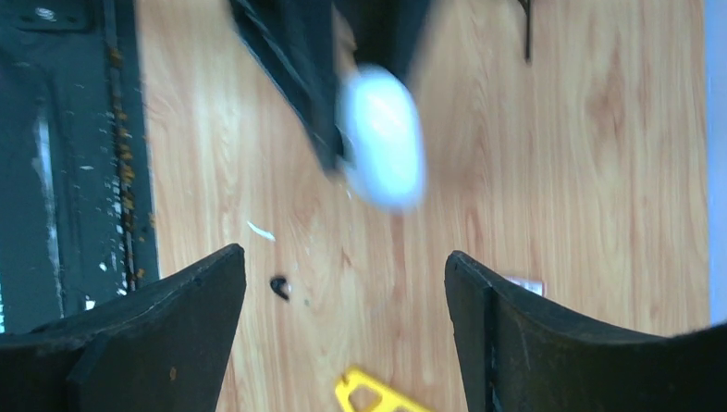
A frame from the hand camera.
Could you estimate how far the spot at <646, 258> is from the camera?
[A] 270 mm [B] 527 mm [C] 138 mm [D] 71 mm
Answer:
[B]
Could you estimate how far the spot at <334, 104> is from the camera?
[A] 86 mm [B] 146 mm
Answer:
[B]
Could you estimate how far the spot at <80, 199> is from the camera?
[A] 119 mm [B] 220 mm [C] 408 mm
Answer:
[C]
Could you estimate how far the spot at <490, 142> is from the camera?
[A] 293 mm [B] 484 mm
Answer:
[B]
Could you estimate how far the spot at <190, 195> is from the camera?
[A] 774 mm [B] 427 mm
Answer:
[B]
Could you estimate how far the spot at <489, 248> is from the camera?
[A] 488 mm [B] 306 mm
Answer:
[A]
